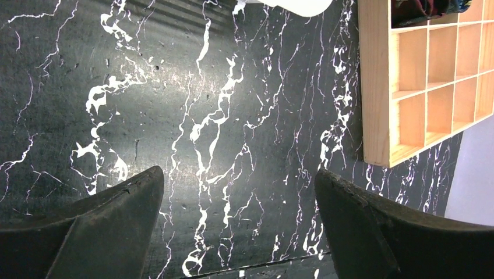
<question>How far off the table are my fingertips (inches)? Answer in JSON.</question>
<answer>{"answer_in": 6.1}</answer>
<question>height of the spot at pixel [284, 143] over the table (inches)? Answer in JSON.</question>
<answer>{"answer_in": 0.0}</answer>
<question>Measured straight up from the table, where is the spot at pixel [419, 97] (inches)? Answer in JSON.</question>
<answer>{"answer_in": 1.6}</answer>
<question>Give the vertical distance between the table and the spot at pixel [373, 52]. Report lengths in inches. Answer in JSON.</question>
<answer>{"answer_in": 0.8}</answer>
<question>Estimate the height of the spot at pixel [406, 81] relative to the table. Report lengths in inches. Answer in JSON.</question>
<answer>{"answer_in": 0.8}</answer>
